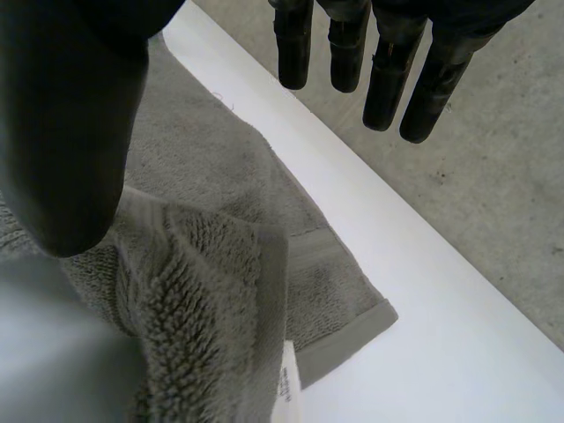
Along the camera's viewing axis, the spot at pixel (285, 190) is 34 centimetres out.
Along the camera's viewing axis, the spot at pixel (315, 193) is 42 centimetres out.
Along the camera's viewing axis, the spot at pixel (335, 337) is 24 centimetres out.
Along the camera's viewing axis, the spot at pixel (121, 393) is 15 centimetres out.
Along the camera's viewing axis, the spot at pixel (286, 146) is 48 centimetres out.
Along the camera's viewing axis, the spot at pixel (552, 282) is 54 centimetres out.
